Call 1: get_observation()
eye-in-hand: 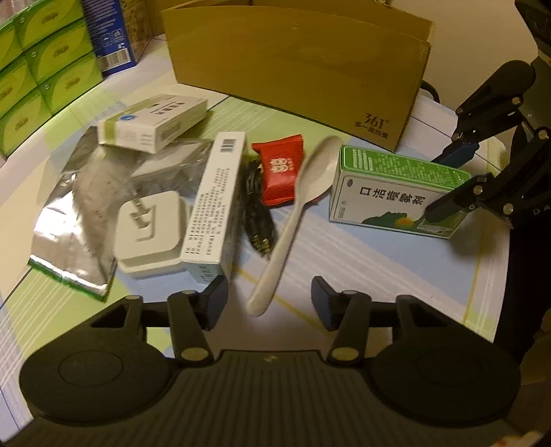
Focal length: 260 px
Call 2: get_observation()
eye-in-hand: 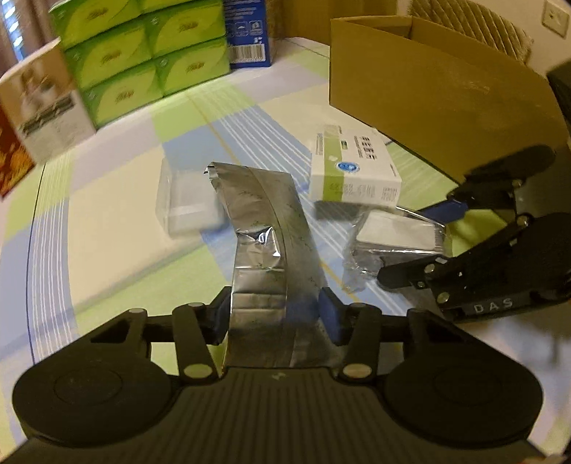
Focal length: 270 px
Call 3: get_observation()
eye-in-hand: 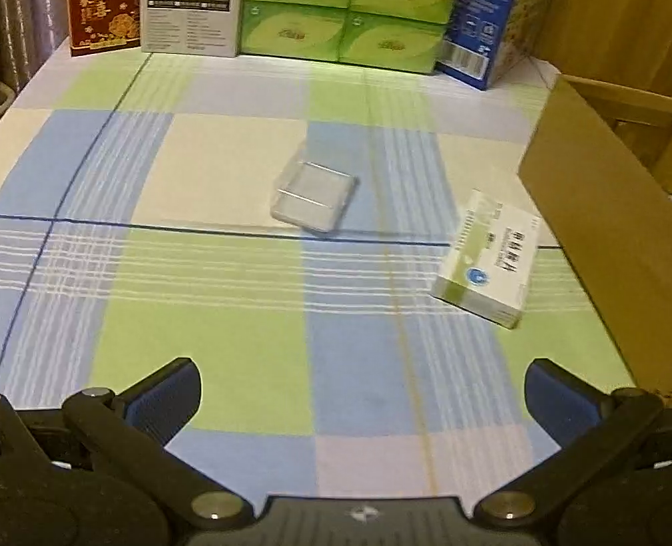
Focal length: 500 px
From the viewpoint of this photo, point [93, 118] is 18.4 in away.
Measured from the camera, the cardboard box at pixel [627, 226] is 13.5 in away.
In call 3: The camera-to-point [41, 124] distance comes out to 17.7 in.
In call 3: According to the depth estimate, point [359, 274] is 15.2 in from the camera.
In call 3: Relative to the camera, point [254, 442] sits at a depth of 11.2 in.
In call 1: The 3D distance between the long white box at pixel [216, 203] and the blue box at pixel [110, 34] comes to 18.8 in.
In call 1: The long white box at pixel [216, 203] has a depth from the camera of 6.6 in.
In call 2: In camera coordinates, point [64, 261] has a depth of 8.4 in.
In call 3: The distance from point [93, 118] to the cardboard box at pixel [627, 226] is 20.5 in.
